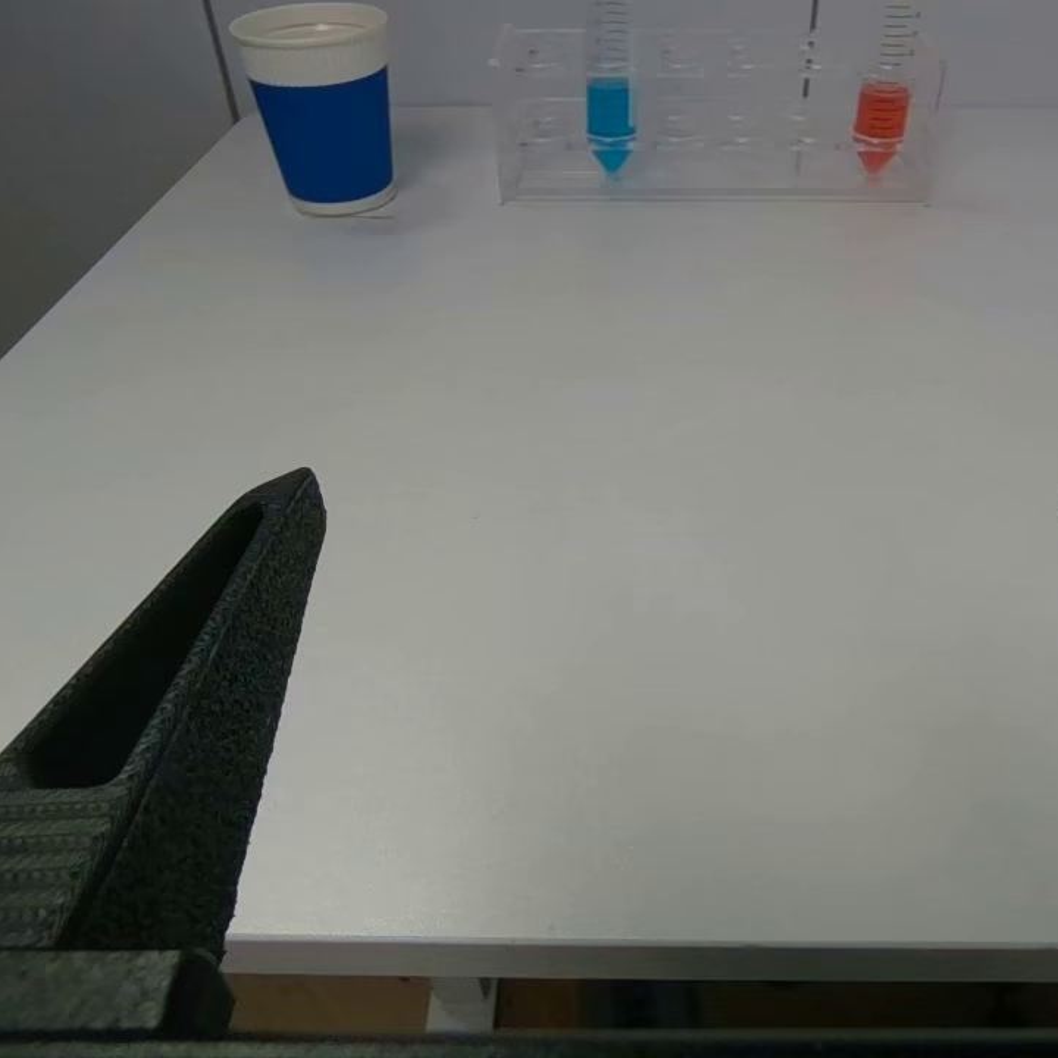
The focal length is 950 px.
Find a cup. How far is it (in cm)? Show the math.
Position in the image: (335, 152)
Opposite edges: (261, 112), (390, 106)
Span in the image = sqrt((390 - 261)^2 + (112 - 106)^2) = 129 px
Actual span ≈ 6.5 cm
Depth = focal length * actual span / span in the image = 950 * 6.5 / 129 = 47.9 cm
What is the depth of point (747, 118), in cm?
56.6
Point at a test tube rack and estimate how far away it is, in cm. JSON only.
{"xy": [747, 97], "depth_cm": 58.2}
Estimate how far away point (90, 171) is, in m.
0.747
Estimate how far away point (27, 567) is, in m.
0.317
